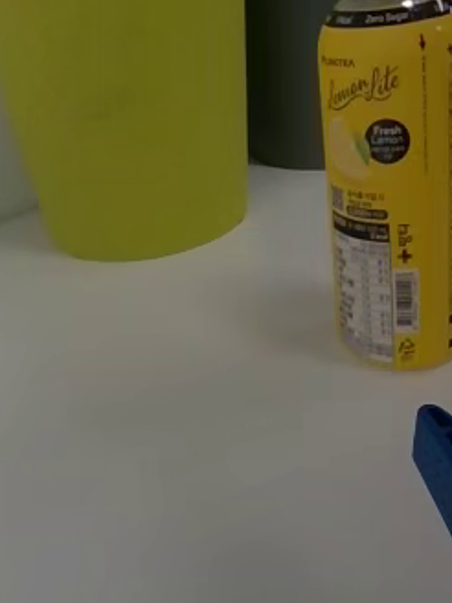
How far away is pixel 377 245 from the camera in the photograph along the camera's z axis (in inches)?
12.91

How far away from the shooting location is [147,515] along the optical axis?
0.293 m

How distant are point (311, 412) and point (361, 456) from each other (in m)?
0.037

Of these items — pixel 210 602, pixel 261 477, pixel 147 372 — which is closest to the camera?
pixel 210 602

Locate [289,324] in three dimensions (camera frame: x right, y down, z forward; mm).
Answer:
(34, 12, 410)

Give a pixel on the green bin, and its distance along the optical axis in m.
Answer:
(120, 78), 0.432 m

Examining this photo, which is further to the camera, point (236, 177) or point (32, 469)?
point (236, 177)

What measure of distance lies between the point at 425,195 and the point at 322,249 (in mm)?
179

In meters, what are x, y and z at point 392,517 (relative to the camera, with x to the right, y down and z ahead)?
(0.059, 0.077, 0.277)

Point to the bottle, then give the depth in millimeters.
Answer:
(395, 159), 305 millimeters

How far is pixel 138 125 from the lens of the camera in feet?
1.482

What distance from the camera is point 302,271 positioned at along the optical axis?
1.523 ft

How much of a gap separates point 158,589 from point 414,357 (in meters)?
0.162

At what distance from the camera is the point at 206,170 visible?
48.9 cm

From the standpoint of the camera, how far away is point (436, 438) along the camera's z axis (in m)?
0.139

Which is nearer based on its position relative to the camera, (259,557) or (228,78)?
(259,557)

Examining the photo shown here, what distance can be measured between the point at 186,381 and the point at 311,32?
0.313 metres

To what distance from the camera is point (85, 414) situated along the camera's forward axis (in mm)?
358

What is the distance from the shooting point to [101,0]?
402 millimetres
